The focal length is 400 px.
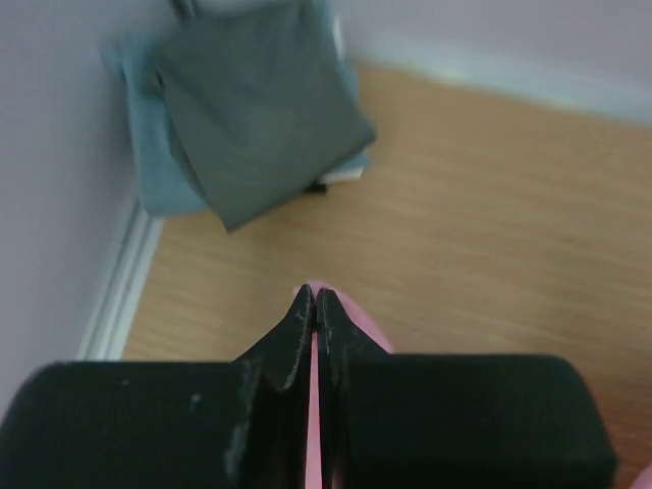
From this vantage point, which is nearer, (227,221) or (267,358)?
(267,358)

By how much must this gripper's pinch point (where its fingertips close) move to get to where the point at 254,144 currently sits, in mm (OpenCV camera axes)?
(-70, -122, 255)

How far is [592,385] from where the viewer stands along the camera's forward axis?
0.452 metres

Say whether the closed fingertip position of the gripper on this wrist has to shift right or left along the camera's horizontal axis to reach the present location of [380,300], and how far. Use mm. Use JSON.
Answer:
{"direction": "right", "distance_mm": 67}

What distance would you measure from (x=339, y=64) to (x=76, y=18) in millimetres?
260

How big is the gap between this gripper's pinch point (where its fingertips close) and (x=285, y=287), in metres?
0.338

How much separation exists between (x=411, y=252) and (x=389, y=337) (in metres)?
0.105

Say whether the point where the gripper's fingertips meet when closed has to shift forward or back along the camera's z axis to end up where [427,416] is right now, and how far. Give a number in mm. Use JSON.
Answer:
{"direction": "back", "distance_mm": 118}

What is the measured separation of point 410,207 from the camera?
0.491 meters

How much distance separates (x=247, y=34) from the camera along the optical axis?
0.412 meters

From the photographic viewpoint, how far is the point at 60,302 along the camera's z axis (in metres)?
0.460

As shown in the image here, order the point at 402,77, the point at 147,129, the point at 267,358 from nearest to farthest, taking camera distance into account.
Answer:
the point at 267,358
the point at 147,129
the point at 402,77

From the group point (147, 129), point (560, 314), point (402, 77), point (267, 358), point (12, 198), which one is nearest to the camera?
point (267, 358)

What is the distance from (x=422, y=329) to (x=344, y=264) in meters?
0.119

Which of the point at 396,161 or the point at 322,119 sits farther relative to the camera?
the point at 396,161

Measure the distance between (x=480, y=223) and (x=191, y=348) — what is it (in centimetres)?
37.9

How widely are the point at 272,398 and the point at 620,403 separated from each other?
55.2 centimetres

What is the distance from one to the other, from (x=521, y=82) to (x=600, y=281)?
26.5 centimetres

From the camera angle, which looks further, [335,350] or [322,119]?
[322,119]

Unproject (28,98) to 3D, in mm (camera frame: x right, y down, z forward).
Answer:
(-266, -132, 352)

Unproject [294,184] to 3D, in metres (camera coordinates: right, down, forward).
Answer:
(-0.033, -0.064, 0.414)

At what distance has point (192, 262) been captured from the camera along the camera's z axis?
491mm

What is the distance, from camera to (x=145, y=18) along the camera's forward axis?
475mm

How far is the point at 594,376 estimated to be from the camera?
0.454 metres

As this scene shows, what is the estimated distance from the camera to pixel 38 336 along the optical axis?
0.441m

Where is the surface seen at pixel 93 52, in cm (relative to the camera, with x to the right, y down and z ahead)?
(-24.3, -20.2, 41.1)

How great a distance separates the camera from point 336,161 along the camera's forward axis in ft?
1.370
